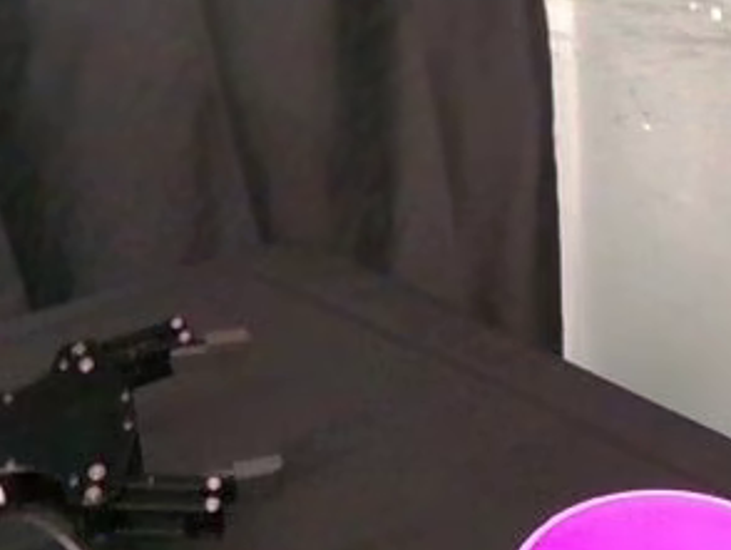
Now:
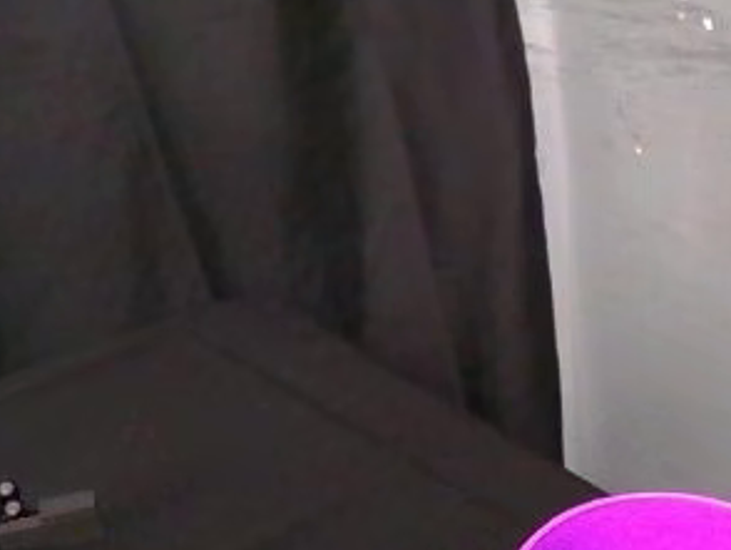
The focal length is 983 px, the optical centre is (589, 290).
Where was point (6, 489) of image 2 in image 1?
[177, 323]
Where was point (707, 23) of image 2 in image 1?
[715, 13]
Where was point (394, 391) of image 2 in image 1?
[437, 316]
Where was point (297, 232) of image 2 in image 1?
[338, 187]
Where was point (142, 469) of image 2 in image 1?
[221, 369]
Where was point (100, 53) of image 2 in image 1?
[181, 13]
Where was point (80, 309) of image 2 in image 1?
[146, 244]
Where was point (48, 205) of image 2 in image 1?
[126, 146]
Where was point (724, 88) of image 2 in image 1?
[728, 70]
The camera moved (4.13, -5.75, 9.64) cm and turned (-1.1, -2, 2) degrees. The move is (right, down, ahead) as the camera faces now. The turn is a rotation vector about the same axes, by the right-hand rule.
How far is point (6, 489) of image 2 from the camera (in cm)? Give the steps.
Match in image 1: (177, 323)
Lens distortion: small
Without the rotation = (177, 323) rotated by (1.1, 2, -2) degrees = (218, 317)
Parallax in x = 218 − 6 = 212 px
Pixels from centre = 218 − 589 = -371 px
Depth = (focal length × move right − pixels from centre × move ahead) ÷ parallax = (983 × 4.13 − (-371) × 9.64) ÷ 212 = (4059.79 − (-3576.44)) ÷ 212 = 7636.23 ÷ 212 = 36.0 cm
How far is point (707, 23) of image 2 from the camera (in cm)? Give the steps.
Match in image 1: (715, 13)
Lens distortion: small
Without the rotation = (715, 13) rotated by (1.1, 2, -2) degrees = (741, -14)
Parallax in y = -14 − 23 = -37 px
Pixels from centre = -14 − 290 = -304 px
Depth = (focal length × move down − pixels from centre × move ahead) ÷ parallax = (983 × (-5.75) − (-304) × 9.64) ÷ (-37) = (-5652.25 − (-2930.56)) ÷ (-37) = -2721.69 ÷ (-37) = 73.6 cm
